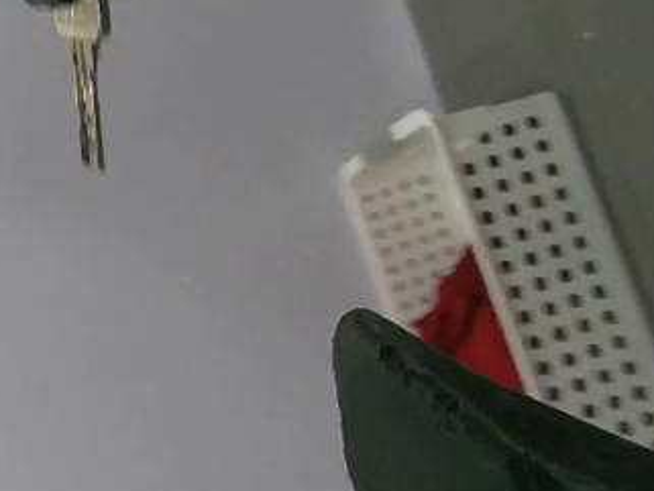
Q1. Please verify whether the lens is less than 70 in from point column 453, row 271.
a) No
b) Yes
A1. b

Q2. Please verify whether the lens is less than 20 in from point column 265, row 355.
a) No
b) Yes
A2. a

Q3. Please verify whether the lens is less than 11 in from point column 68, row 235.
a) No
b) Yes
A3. a

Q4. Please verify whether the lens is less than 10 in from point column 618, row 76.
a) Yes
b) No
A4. b

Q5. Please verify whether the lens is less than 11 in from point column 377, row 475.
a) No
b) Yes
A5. b

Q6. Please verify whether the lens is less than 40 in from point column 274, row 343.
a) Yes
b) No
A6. a

